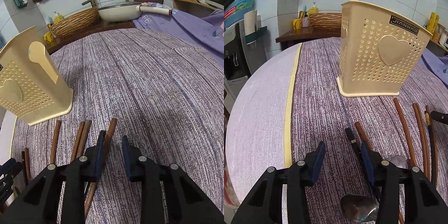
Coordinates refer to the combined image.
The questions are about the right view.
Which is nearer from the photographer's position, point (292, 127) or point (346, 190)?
point (346, 190)

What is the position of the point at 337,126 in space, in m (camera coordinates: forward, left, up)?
(0.151, -0.003, -0.020)

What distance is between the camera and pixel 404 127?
149 mm

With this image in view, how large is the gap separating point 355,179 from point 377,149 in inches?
2.02

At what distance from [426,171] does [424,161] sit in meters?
0.02

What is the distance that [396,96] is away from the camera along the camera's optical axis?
198 mm

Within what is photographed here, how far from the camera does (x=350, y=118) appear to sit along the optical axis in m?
0.16

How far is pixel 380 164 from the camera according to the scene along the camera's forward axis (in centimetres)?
6.9

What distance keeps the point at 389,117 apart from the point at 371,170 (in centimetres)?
12.1

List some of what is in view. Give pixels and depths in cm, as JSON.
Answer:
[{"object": "cream holder", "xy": [378, 57], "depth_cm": 12.5}]

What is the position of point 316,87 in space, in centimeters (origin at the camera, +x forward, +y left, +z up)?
(19.5, 3.8, 4.5)

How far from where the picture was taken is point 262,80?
0.685 ft

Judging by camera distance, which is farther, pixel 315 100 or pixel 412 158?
pixel 315 100

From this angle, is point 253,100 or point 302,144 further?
point 253,100

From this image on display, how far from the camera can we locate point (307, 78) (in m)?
0.21

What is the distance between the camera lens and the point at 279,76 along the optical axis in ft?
0.71

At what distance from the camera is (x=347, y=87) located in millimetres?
172

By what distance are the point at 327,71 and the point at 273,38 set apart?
748 mm
